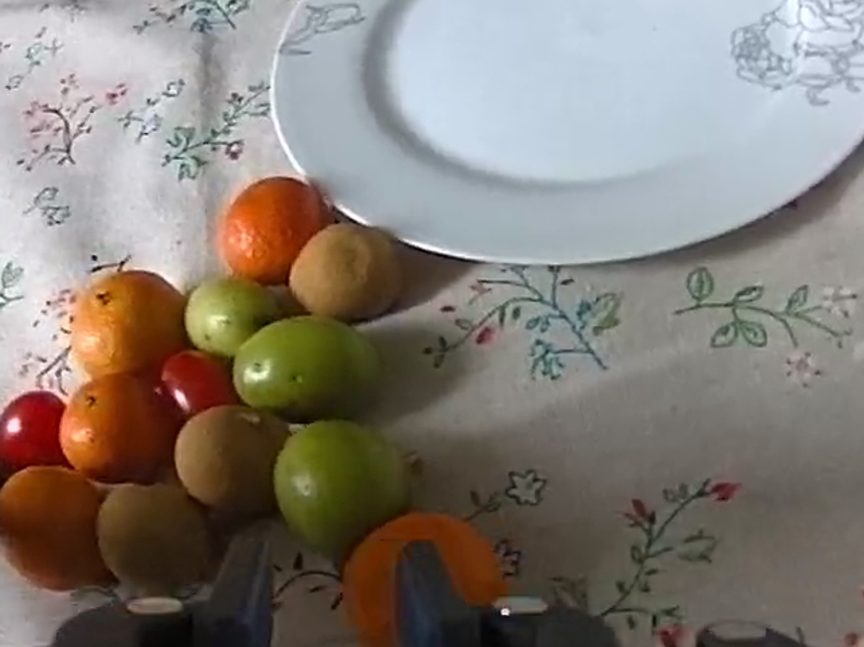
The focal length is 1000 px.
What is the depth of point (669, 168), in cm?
25.5
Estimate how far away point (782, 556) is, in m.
0.189
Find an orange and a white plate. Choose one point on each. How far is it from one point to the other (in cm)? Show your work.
Orange: at (49, 505), depth: about 24.0 cm
White plate: at (593, 51), depth: about 29.8 cm
Difference in the image plane: about 20.2 cm
Depth difference = 29.8 - 24.0 = 5.8 cm
Straight-line distance = sqrt(difference in the image plane^2 + depth difference^2) = sqrt(20.2^2 + 5.8^2) = 21.0 cm
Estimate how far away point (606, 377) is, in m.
0.234
